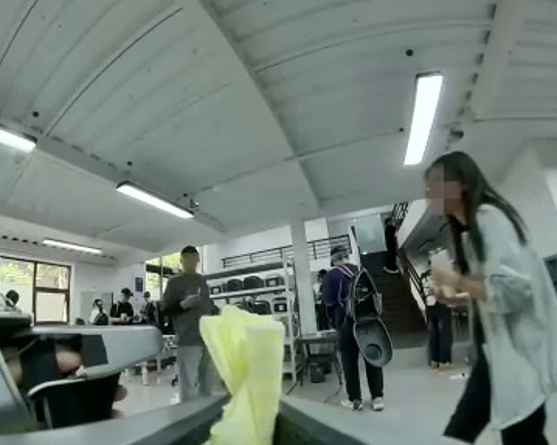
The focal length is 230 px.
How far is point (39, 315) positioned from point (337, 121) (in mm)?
6478

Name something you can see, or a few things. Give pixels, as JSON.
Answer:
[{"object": "cloth", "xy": [242, 386]}]

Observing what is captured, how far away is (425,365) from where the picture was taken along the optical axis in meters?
2.74

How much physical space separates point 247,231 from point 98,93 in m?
3.24

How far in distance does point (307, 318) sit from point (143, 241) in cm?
351.2

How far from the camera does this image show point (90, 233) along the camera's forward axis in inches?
141.42

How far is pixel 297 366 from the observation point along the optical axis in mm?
2917

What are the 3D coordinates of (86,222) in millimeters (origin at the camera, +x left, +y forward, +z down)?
(3352, 3390, -163)

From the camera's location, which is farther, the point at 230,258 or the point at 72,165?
the point at 230,258

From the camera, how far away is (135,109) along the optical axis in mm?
1850

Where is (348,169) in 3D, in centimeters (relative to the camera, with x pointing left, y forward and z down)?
(-96.2, 328.2, -74.5)

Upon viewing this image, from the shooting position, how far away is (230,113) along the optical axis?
2.16 m

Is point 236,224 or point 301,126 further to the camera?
point 236,224

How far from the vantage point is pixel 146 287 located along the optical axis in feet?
14.12

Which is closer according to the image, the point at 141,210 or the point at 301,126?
the point at 301,126

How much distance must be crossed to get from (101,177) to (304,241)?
10.068 feet

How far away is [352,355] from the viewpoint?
2.02m

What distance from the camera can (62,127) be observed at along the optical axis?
1714 millimetres
